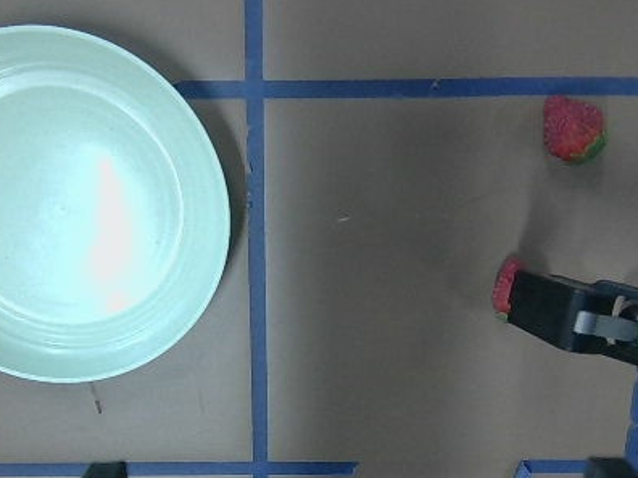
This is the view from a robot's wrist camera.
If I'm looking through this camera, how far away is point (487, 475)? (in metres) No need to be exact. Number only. 0.48
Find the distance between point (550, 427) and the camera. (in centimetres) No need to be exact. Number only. 47
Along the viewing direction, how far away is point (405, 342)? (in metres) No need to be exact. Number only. 0.46
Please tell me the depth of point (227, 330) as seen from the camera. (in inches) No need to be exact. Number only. 18
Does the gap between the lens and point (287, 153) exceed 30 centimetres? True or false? True.
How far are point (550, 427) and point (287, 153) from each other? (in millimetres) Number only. 237
